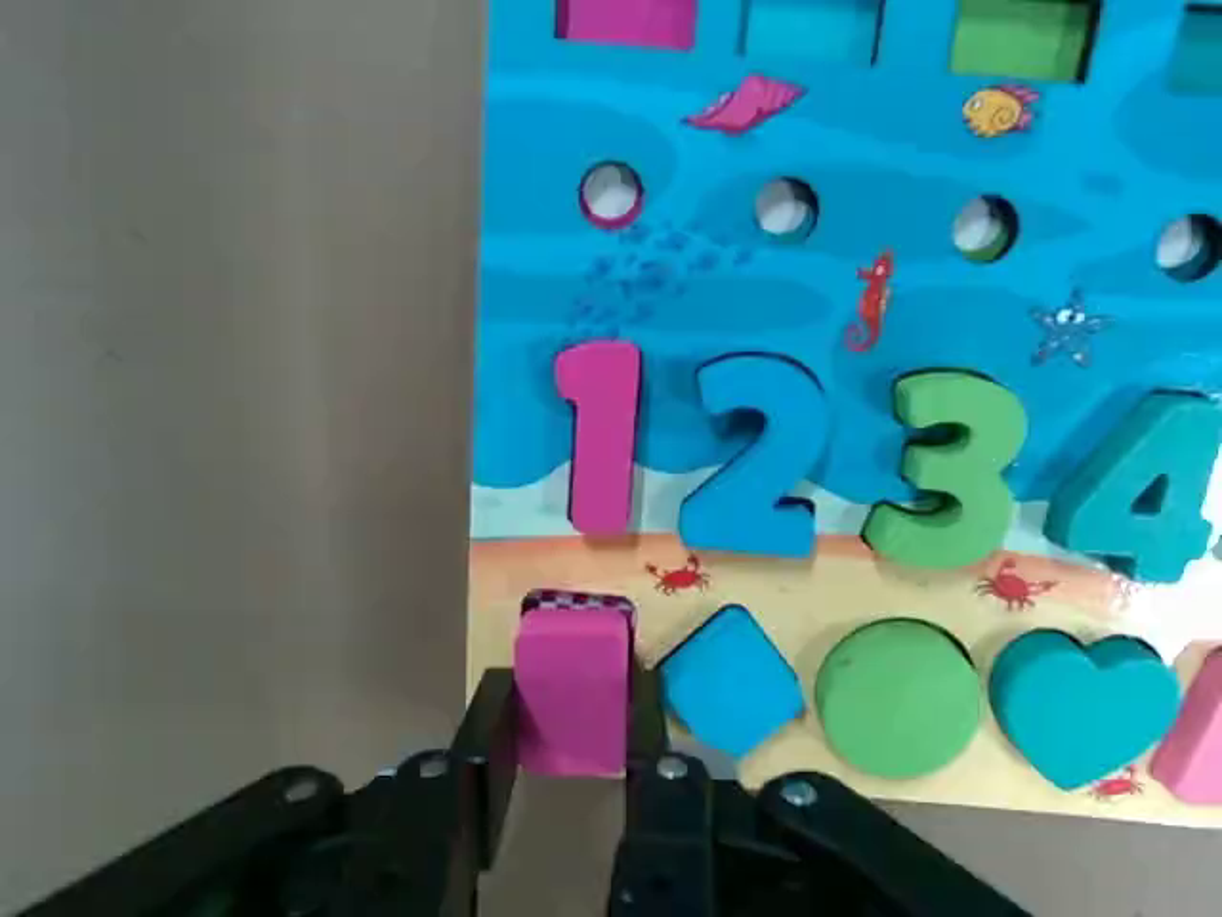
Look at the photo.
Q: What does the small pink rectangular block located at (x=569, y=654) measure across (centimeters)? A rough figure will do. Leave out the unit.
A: 2
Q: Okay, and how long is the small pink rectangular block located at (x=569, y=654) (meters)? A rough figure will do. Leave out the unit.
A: 0.03
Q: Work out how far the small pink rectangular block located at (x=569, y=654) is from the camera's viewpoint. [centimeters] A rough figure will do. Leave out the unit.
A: 14
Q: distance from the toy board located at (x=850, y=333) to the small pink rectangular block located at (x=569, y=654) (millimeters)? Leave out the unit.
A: 80
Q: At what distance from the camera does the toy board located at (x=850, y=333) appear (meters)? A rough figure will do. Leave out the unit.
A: 0.14
